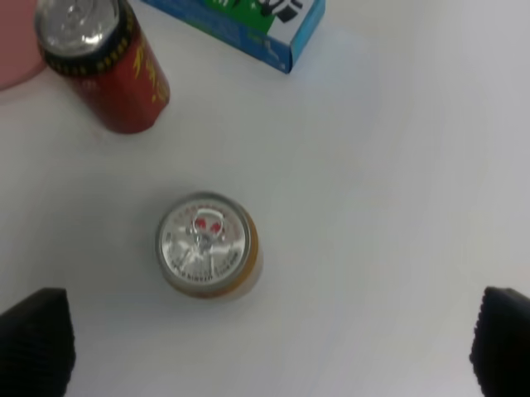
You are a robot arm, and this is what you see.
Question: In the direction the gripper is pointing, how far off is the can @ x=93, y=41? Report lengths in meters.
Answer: Around 0.225 m to go.

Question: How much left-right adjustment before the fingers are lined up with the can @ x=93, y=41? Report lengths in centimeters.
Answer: Maybe 10.8 cm left.

